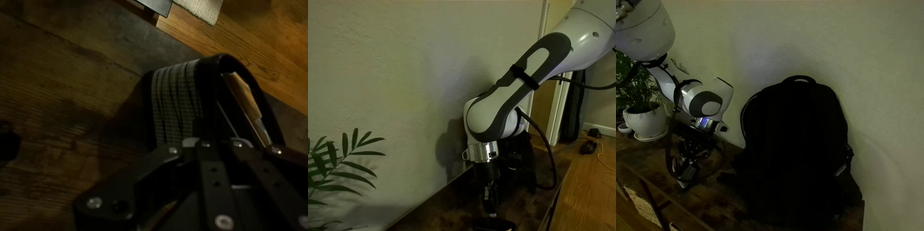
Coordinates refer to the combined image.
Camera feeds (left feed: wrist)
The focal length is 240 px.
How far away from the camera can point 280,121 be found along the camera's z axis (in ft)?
0.98

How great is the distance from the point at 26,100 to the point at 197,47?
1.07 meters

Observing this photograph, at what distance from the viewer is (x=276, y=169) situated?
97mm

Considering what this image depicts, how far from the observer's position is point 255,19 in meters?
1.29

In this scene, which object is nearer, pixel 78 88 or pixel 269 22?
pixel 78 88

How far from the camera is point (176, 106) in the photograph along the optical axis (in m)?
0.18

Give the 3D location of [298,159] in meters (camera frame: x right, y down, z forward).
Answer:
(0.069, 0.021, 0.110)

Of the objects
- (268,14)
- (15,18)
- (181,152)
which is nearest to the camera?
(181,152)

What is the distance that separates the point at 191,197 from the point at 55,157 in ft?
0.47

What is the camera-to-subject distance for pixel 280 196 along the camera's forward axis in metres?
0.08

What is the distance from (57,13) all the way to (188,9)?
104.0 cm

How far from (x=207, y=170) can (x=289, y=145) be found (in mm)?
266

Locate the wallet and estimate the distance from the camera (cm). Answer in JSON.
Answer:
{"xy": [201, 99], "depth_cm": 16.4}

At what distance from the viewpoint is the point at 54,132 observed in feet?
0.65

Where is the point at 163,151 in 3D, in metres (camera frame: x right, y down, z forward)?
(0.005, 0.018, 0.118)

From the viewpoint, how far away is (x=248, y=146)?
124 millimetres

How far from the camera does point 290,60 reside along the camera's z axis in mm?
1428
